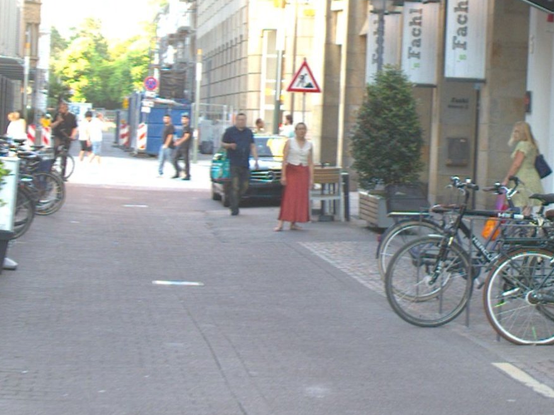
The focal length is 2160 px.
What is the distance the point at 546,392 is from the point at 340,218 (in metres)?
21.5

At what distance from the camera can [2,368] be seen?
1333 centimetres

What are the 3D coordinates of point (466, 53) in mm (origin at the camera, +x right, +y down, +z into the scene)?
(2904, -2355, 33213)

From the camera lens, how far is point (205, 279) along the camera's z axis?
23.0 m

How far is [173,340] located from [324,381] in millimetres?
2253

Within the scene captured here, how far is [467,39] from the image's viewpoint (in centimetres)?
3324

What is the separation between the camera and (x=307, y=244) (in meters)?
29.4

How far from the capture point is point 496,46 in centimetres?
3328

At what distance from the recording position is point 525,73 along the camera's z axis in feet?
108

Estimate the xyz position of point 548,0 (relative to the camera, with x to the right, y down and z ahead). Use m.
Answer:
(3.39, -2.58, 27.24)

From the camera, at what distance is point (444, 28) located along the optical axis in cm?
3802

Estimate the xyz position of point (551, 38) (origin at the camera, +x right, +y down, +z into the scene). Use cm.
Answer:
(381, -235, 3023)

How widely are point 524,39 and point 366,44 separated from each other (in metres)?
19.2

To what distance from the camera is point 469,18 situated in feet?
109

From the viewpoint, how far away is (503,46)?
33.3 m
